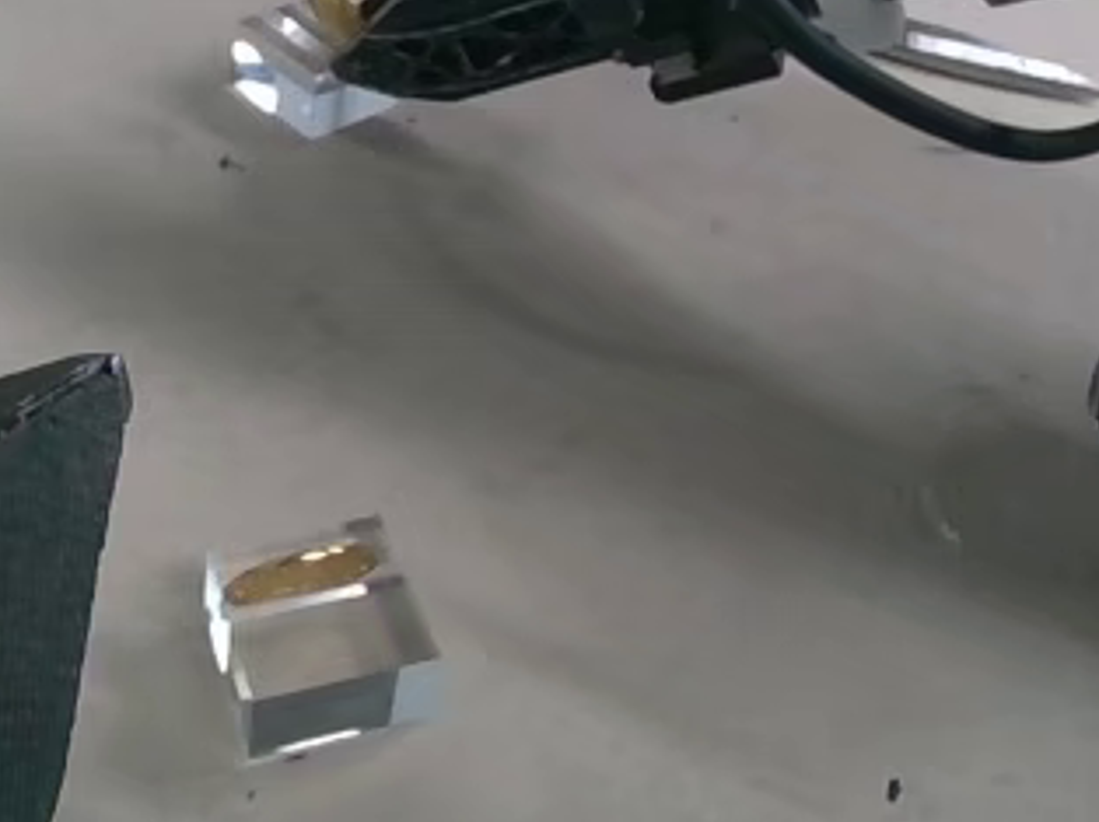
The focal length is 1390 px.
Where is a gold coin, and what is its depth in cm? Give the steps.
Pixel: (313, 571)
Edge pixels: (224, 593), (377, 555)
Apparent size = √((377 - 224)² + (593 - 555)²) = 158 px
Physical size ≈ 2.4 cm
Depth = focal length × physical size / apparent size = 1390 × 2.4 / 158 = 21.1 cm
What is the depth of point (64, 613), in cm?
8.7
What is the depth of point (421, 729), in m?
0.205
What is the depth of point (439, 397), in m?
0.257
